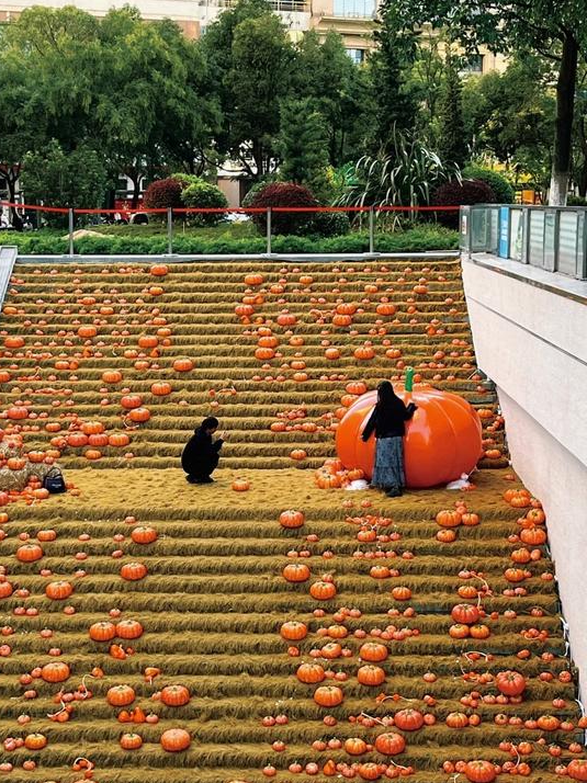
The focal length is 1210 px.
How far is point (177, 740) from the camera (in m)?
10.266
